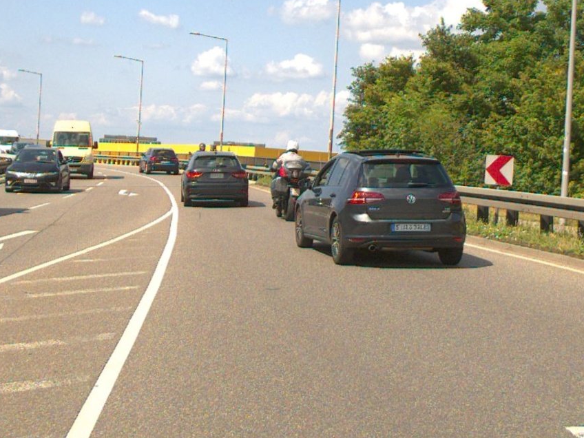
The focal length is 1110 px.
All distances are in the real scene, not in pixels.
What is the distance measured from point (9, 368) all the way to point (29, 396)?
92 centimetres

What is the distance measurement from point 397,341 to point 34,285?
198 inches

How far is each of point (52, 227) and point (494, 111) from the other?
26.9 metres

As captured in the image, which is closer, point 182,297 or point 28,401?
point 28,401

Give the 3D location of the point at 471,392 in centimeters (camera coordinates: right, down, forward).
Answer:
(115, 105, 722)

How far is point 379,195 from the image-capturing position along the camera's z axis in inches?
550

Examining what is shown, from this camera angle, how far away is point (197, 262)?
592 inches

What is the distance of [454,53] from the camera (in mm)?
47835

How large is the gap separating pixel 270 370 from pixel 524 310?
390cm

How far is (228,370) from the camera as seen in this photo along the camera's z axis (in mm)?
7782

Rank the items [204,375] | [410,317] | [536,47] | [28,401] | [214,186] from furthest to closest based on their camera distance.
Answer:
[536,47] → [214,186] → [410,317] → [204,375] → [28,401]

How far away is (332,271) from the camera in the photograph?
46.3ft

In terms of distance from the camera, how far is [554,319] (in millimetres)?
10328

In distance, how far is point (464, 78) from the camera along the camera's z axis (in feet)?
155

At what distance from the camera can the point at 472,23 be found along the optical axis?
51.2 meters

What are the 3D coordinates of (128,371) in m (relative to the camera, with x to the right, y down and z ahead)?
(-1.12, 0.99, 7.65)

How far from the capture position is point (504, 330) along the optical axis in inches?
380

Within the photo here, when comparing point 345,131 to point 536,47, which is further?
point 345,131

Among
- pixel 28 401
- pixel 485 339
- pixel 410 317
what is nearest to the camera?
pixel 28 401

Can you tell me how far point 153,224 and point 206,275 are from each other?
939 centimetres

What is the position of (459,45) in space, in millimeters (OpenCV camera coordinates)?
(7154, -7079, 47304)

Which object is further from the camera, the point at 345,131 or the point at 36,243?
the point at 345,131

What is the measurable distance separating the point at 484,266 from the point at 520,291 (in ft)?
8.67
